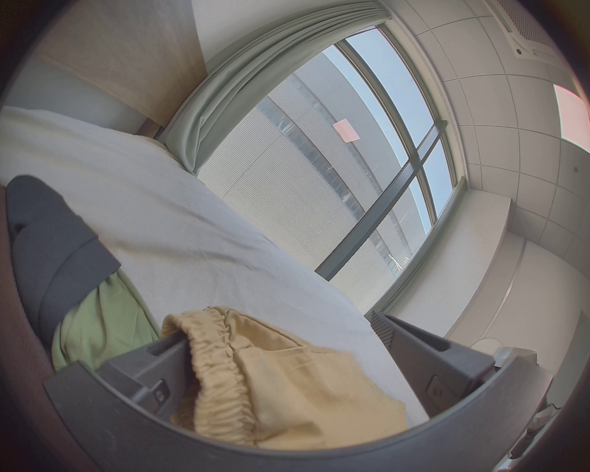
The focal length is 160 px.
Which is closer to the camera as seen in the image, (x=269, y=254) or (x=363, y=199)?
(x=269, y=254)

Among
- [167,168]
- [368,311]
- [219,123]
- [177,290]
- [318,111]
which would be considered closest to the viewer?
[177,290]

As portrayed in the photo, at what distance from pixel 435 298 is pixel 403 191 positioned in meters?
1.297

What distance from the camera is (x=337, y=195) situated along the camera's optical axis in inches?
49.33

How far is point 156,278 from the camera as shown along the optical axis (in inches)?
6.02

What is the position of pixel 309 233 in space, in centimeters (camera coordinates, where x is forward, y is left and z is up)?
(127.7, -11.7, 2.5)

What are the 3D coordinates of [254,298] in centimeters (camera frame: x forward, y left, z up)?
(30.9, 8.3, -12.8)

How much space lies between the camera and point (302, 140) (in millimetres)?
1009

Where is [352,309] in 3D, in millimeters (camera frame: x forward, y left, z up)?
(1104, -438, -555)

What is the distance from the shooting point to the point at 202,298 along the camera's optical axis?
0.648ft

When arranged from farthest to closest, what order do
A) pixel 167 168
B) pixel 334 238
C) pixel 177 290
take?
pixel 334 238
pixel 167 168
pixel 177 290

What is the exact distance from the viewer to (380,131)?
1199 millimetres

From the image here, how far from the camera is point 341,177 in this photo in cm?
121.3

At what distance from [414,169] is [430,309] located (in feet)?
5.119

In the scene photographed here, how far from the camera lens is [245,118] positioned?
833mm

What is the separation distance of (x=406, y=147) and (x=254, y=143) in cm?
153.6

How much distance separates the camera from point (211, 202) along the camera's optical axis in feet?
2.055

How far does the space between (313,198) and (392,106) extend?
1.216 m

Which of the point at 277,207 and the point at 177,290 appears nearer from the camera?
the point at 177,290

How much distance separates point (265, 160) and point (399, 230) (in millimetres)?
1521

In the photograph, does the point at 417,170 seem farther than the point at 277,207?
Yes

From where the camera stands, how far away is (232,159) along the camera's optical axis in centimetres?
88.9

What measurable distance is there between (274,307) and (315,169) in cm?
103.3
